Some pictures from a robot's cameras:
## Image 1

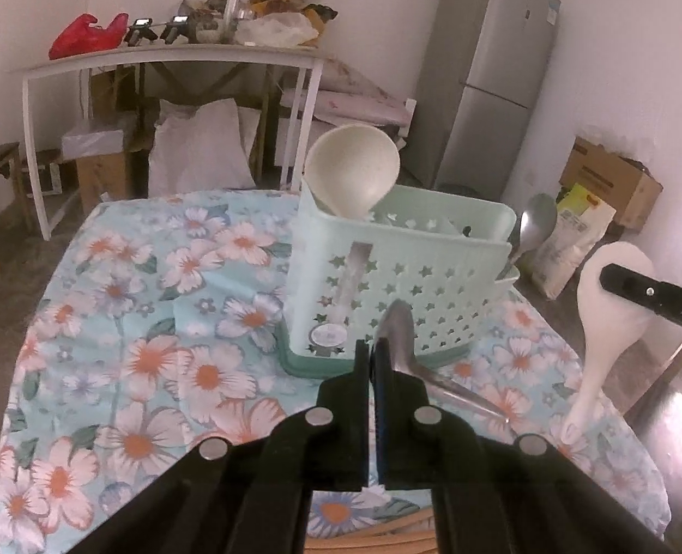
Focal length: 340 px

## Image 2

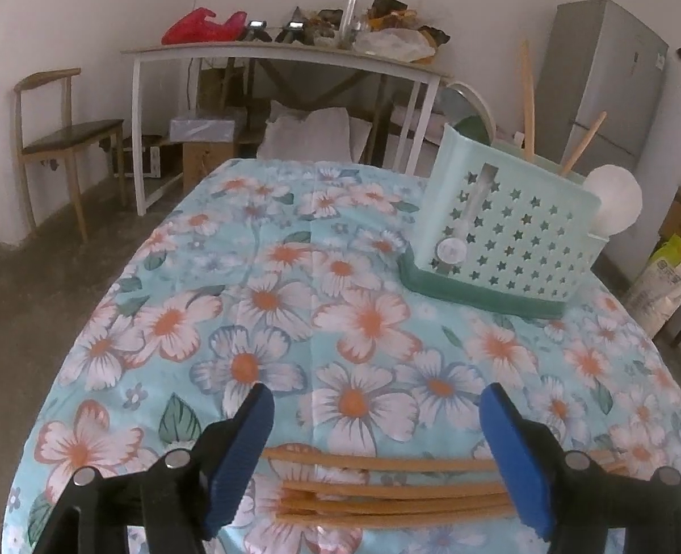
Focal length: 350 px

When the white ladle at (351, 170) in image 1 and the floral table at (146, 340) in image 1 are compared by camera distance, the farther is the floral table.
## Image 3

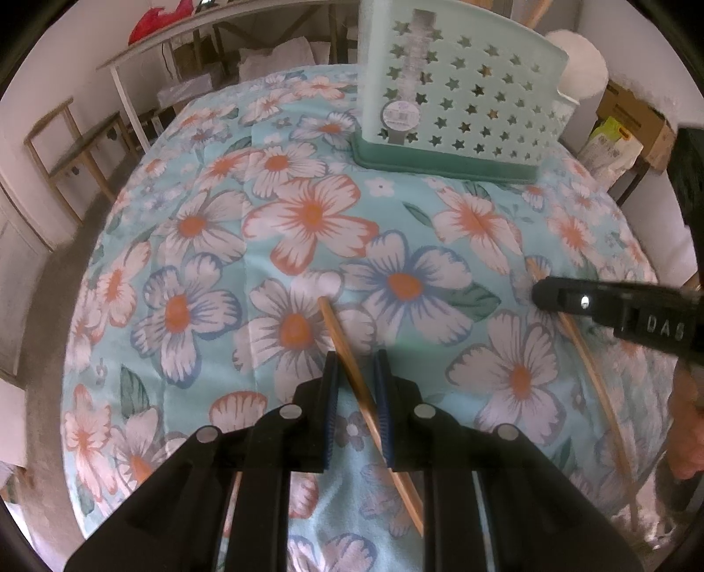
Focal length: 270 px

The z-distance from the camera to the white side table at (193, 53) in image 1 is 78.5 centimeters.
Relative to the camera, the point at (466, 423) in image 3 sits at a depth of 10.6 centimeters.
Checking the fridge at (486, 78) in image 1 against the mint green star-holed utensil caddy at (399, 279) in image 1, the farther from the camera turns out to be the fridge.
